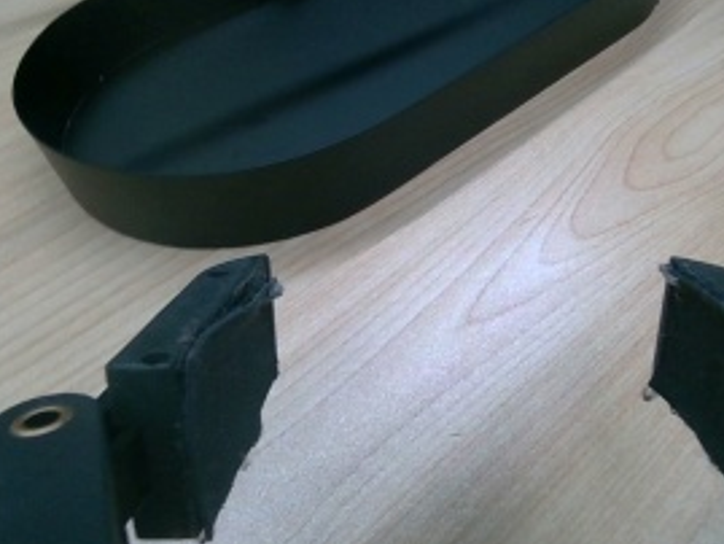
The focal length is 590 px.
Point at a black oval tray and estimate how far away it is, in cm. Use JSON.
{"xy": [380, 168], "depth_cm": 18.6}
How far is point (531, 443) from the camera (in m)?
0.14
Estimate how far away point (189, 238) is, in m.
0.18
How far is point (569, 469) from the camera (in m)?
0.14
